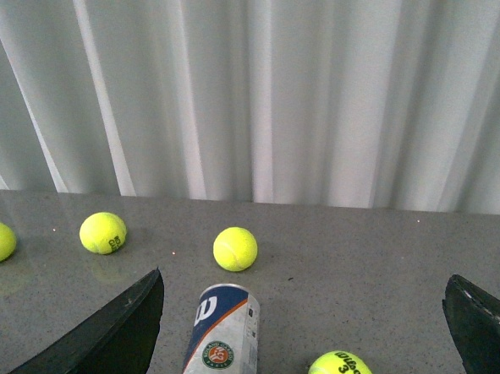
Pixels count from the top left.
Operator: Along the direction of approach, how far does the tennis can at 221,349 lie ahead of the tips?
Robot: Roughly 0.138 meters
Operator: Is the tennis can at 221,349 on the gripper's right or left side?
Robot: Left
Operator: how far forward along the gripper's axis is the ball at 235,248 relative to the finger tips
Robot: Roughly 0.326 meters
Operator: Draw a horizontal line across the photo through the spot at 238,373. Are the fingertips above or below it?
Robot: Above
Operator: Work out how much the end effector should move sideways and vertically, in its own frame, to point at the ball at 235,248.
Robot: Left: 0.062 meters and down: 0.234 meters
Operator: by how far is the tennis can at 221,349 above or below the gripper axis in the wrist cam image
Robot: Down: 0.216 meters
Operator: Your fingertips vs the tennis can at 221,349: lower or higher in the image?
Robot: Higher
